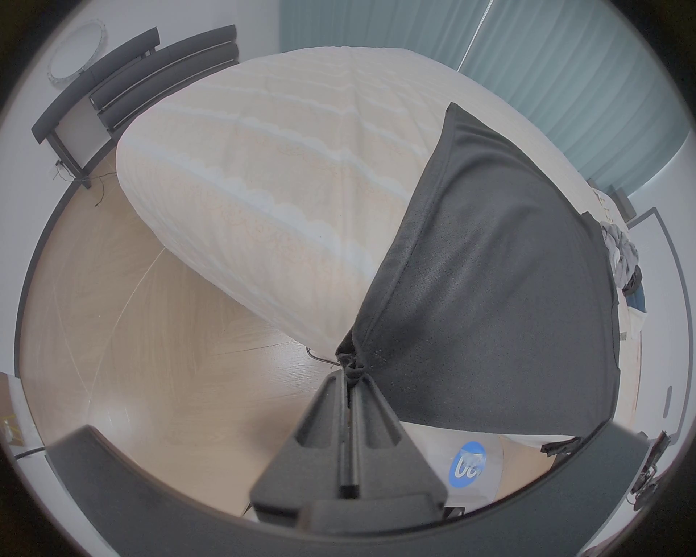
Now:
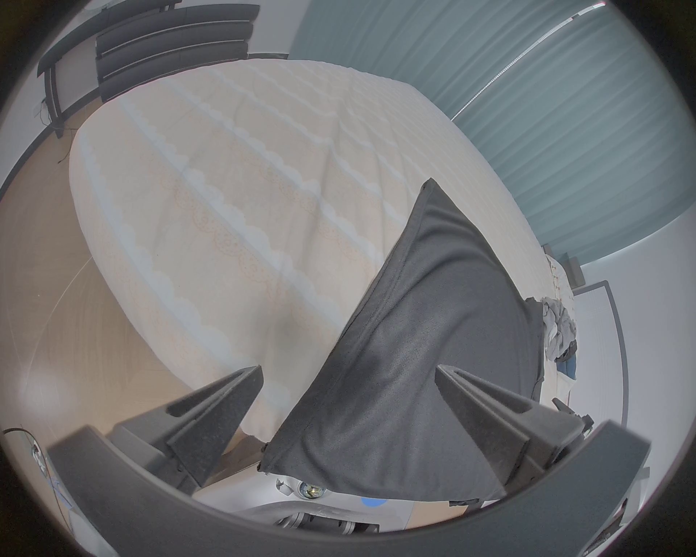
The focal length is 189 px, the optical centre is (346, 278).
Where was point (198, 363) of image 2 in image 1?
[270, 239]
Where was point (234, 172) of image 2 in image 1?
[280, 113]
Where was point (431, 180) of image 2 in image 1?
[452, 103]
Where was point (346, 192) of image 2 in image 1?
[378, 114]
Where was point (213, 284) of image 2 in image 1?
[281, 175]
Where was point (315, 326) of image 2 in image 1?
[382, 198]
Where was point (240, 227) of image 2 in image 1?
[297, 139]
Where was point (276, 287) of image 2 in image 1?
[338, 170]
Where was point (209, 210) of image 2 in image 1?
[267, 135]
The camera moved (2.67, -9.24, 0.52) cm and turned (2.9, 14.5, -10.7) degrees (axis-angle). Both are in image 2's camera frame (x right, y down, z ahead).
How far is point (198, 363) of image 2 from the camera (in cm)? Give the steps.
In image 1: (270, 239)
Lens distortion: too large to triangulate
Depth: about 10.4 cm
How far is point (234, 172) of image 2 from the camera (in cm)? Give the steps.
In image 1: (280, 113)
Lens distortion: too large to triangulate
Depth: about 14.9 cm
